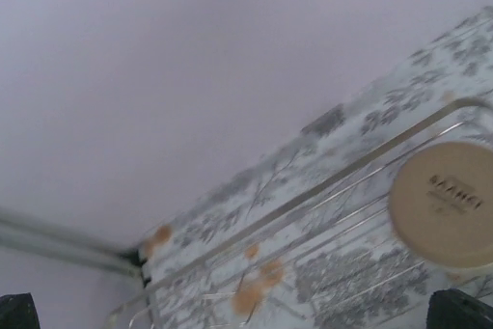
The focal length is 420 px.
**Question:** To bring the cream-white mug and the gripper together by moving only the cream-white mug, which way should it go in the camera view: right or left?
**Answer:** left

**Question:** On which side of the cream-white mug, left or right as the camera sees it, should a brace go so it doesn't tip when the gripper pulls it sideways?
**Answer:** left

